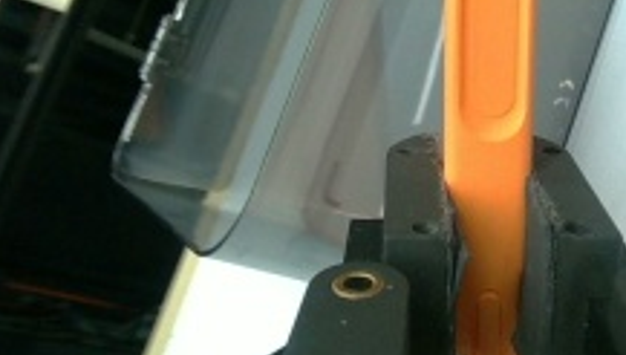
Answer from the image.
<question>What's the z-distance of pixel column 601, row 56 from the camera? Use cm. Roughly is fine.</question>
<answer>~20 cm.</answer>
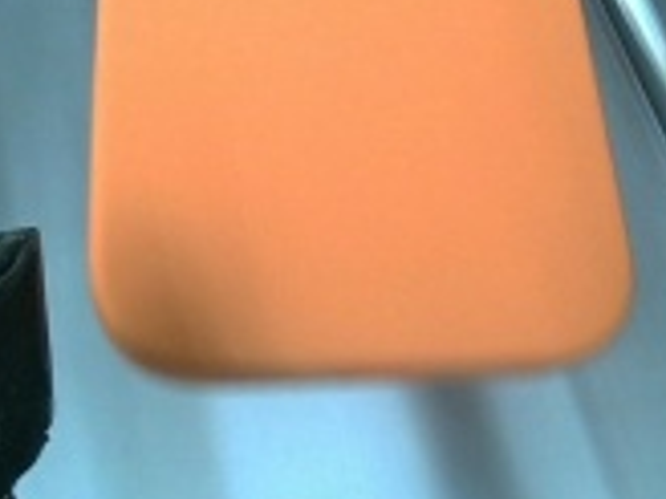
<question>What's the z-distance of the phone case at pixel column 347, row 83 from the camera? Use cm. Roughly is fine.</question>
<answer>~12 cm.</answer>
